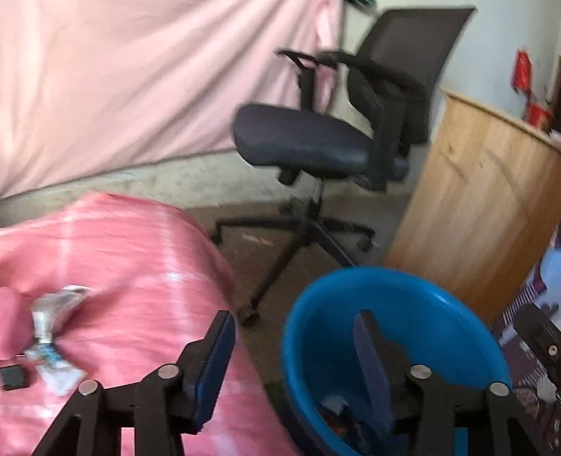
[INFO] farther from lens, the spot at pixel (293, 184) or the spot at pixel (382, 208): spot at pixel (382, 208)
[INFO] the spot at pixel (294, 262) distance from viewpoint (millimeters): 1003
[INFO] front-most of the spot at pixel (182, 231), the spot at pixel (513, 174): spot at pixel (182, 231)
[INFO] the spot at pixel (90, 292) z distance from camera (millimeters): 185
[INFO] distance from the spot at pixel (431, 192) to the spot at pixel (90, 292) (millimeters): 693
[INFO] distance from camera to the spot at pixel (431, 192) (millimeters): 620
